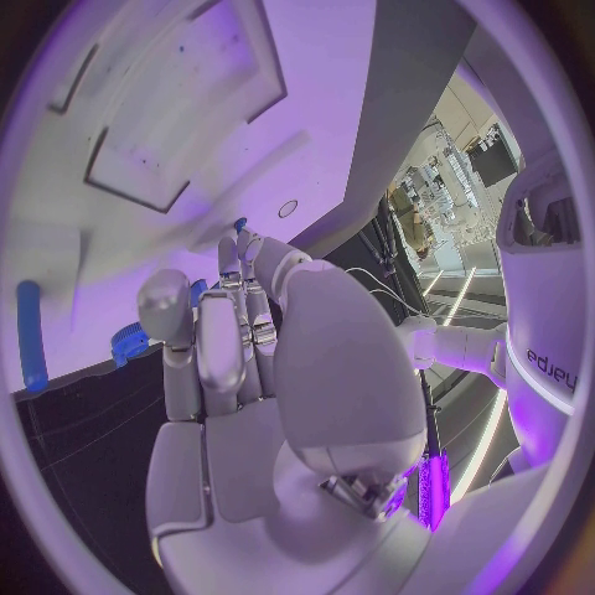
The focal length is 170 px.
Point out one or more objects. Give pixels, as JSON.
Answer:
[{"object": "long blue peg", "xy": [29, 335]}, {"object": "board", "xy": [150, 113]}]

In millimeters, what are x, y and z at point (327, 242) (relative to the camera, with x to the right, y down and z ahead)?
(99, -119, 441)

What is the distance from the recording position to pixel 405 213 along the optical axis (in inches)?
87.81

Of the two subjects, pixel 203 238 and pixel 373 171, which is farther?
pixel 373 171

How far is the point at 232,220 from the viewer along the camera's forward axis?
0.122m

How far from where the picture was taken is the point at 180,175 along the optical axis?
1.98 inches

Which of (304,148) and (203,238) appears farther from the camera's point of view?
(203,238)

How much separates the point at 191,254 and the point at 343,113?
0.145 m

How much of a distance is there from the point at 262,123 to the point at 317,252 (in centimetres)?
42.0

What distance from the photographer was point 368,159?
0.520 ft

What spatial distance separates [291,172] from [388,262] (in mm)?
650

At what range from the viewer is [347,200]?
0.241 meters

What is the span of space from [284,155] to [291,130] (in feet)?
0.054

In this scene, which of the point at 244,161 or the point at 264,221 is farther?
the point at 264,221

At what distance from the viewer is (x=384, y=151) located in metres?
0.160

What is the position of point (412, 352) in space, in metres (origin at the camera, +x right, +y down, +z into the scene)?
(0.319, 0.119, 0.366)

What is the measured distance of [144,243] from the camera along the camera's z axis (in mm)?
79

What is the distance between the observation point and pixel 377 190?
284 mm
